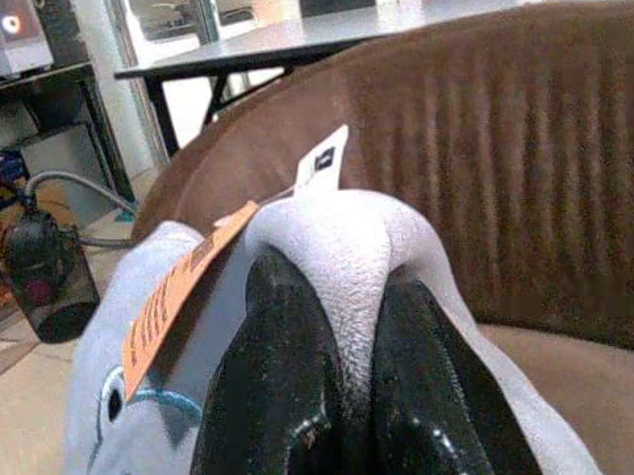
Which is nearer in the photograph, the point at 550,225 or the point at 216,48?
the point at 550,225

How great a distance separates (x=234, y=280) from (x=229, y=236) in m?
0.012

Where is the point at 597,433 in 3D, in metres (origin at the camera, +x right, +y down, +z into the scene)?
(0.250, 0.175, 0.487)

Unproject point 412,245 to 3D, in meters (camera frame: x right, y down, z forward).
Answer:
(0.015, 0.001, 0.087)

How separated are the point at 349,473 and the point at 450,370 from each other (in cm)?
1.8

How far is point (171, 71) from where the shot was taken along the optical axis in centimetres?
101.6

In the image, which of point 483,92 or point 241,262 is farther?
point 483,92

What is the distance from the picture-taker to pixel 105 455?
5.32 inches

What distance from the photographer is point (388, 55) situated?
68.3 cm

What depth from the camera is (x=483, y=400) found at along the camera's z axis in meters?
0.064

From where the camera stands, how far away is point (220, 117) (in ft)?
2.257

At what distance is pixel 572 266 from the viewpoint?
1.952 ft

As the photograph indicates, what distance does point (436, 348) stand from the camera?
0.068 m

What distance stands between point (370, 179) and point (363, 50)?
0.181 meters

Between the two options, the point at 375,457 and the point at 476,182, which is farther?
the point at 476,182

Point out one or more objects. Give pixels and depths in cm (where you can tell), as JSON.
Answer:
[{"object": "white label", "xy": [318, 162]}, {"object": "orange tag", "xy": [174, 288], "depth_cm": 10.9}]

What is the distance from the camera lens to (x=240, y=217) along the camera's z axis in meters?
0.111

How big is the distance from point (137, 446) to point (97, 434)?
2.8cm
